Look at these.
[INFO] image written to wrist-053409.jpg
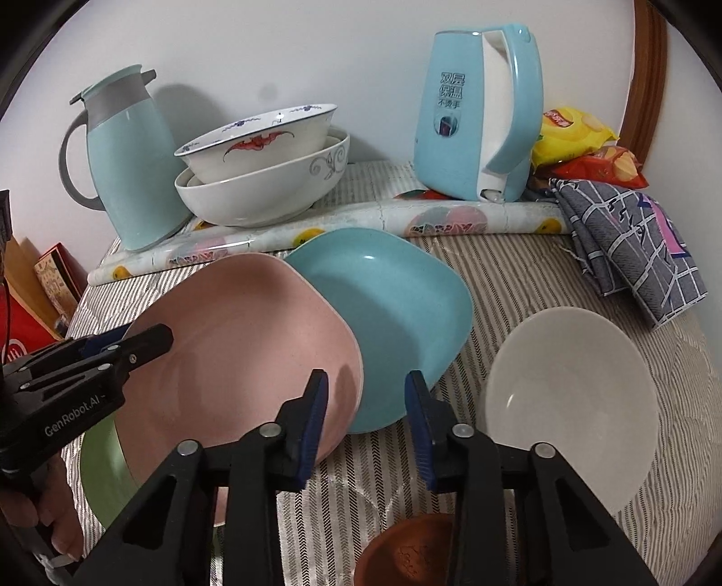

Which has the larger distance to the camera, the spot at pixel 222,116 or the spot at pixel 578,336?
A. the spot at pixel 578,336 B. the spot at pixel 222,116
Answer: B
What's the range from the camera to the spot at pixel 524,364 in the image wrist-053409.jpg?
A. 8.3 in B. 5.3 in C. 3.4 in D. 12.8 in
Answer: B
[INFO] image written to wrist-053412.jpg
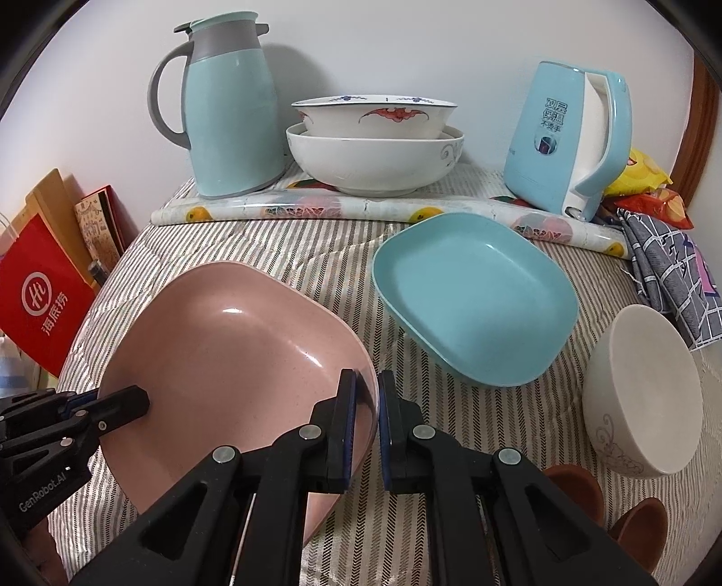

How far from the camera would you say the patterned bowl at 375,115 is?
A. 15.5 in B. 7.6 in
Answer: B
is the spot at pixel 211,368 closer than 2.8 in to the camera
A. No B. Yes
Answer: A
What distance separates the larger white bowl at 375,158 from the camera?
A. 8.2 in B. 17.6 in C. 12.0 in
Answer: A
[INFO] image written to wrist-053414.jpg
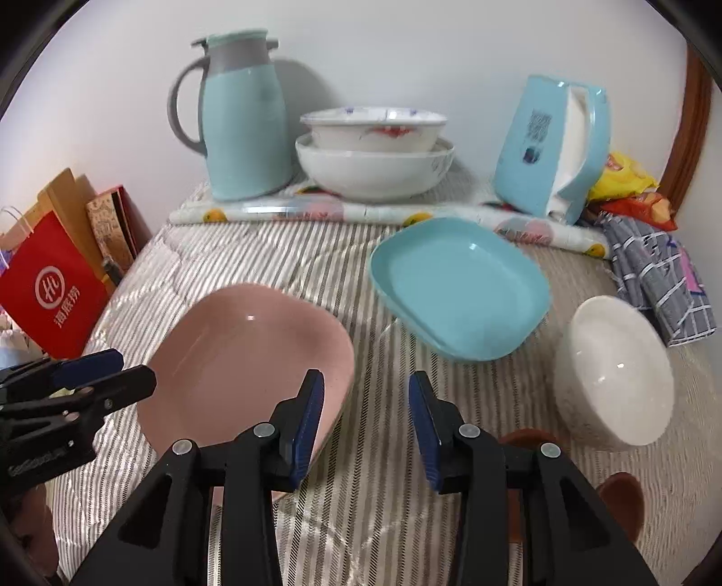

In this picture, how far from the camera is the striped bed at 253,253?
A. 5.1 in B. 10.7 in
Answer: B
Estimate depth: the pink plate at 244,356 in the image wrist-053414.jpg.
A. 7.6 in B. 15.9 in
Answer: A
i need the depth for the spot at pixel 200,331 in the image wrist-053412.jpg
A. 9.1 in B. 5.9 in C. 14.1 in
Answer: B
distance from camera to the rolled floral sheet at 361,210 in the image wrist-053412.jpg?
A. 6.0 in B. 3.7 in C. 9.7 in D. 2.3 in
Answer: C
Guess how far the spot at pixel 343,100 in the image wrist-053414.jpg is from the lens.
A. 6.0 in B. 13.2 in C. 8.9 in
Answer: B
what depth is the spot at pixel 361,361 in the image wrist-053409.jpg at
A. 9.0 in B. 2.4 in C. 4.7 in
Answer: C
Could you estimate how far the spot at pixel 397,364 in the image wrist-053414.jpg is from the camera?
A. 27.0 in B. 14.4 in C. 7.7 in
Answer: C
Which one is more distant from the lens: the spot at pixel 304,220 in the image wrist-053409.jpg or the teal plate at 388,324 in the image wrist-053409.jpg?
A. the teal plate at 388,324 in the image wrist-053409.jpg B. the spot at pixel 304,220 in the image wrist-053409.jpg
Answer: B
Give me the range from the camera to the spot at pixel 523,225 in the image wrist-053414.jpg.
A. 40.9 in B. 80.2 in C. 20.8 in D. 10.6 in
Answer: D
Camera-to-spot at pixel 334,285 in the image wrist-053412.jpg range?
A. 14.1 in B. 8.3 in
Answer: B
